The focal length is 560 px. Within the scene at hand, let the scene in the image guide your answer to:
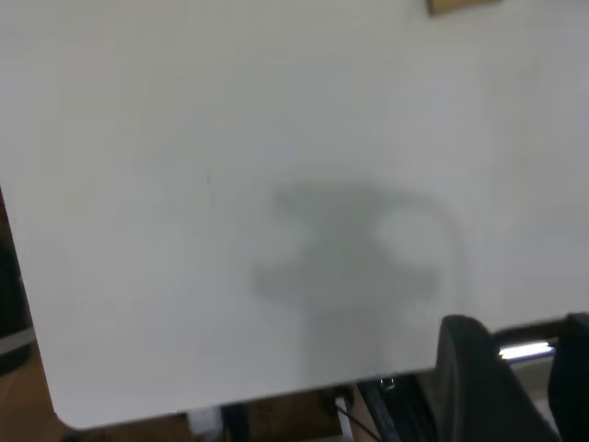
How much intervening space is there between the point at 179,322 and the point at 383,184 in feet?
0.791

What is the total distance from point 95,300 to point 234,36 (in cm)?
29.5

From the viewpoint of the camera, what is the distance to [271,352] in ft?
1.801

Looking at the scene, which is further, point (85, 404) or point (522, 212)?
point (85, 404)

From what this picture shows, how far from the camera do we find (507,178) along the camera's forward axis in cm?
50.9

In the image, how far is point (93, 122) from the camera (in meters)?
0.563

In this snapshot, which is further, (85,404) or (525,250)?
(85,404)

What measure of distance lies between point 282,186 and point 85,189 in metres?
0.200

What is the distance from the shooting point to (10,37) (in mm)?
571

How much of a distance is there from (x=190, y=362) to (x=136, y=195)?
174 millimetres

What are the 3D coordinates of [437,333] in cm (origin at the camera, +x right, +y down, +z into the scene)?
(12.7, 9.8, 52.4)

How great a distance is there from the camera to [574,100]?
49.7 centimetres

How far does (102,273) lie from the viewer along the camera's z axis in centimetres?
57.0

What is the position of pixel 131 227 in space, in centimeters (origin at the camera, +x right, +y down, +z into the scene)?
(-16.9, 0.0, 56.3)

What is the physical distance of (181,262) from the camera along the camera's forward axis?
557 millimetres

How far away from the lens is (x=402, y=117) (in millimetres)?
519

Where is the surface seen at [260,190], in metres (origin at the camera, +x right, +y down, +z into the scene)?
(-0.038, -0.036, 0.542)

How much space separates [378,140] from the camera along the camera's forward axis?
20.62 inches

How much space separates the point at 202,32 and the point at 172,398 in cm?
35.9

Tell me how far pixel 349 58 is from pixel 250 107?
0.103m
